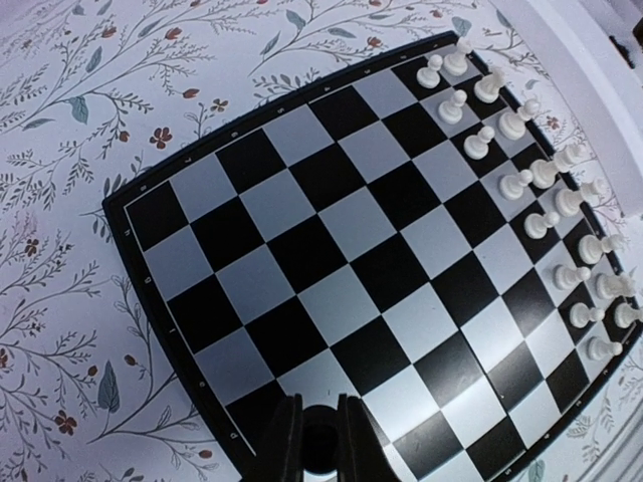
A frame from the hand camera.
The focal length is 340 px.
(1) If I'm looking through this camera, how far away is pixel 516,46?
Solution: About 244 millimetres
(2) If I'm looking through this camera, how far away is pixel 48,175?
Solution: About 202 millimetres
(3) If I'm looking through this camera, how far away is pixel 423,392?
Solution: About 162 millimetres
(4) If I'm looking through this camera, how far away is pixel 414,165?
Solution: About 192 millimetres
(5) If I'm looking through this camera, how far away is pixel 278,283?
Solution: About 174 millimetres
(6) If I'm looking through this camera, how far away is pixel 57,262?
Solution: About 188 millimetres
